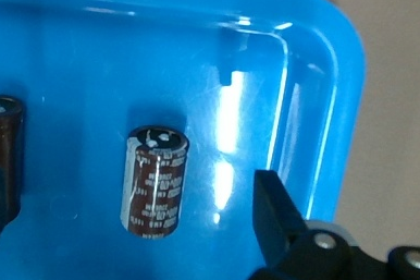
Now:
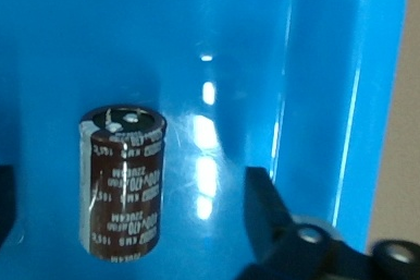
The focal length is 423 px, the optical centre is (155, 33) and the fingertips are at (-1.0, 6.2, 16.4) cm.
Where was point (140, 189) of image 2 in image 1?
[167, 189]
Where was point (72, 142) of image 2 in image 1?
[121, 150]
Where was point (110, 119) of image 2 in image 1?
[149, 137]
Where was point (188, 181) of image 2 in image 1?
[202, 186]
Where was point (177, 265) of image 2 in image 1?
[190, 246]
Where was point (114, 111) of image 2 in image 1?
[152, 131]
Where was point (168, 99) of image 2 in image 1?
[191, 124]
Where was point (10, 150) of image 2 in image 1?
[75, 152]
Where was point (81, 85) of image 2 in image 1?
[129, 109]
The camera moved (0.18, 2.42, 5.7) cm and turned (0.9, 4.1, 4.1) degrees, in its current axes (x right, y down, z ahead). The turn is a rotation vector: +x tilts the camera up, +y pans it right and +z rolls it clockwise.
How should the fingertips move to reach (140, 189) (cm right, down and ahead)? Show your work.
Match in image 1: (167, 189)
Lens distortion: small
With the camera's turn undone = (167, 189) rotated by (-0.9, -4.1, -4.1) degrees = (148, 196)
Parallax in x = 148 - 140 = 8 px, too small to triangulate
Depth by eye ≈ 13.7 cm
Right of the camera = (x - centre x) * depth / focal length = (140 - 155) * 13.7 / 423 = -0.5 cm
Down from the camera = (y - centre y) * depth / focal length = (189 - 33) * 13.7 / 423 = 5.1 cm
From the fingertips = (right, down, depth) - fingertips = (-0.5, 5.1, 13.7) - (-1.0, 6.2, 16.4) = (0.5, -1.1, -2.7) cm
Between the fingers? maybe
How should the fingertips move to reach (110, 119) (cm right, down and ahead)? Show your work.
Match in image 1: (149, 137)
Lens distortion: small
With the camera's turn undone = (149, 137) rotated by (-0.9, -4.1, -4.1) degrees = (126, 146)
Parallax in y = 146 - 119 = 27 px
Pixels from centre = 146 - 33 = 113 px
Depth = (focal length * move down - pixels from centre * move ahead) / parallax = (423 * 2.42 - 113 * 5.7) / 27 = (1023.66 - 644.1) / 27 = 379.56 / 27 = 14.1 cm
Right of the camera = (x - centre x) * depth / focal length = (110 - 155) * 14.1 / 423 = -1.5 cm
Down from the camera = (y - centre y) * depth / focal length = (119 - 33) * 14.1 / 423 = 2.9 cm
From the fingertips = (right, down, depth) - fingertips = (-1.5, 2.9, 14.1) - (-1.0, 6.2, 16.4) = (-0.5, -3.3, -2.3) cm
Between the fingers? no
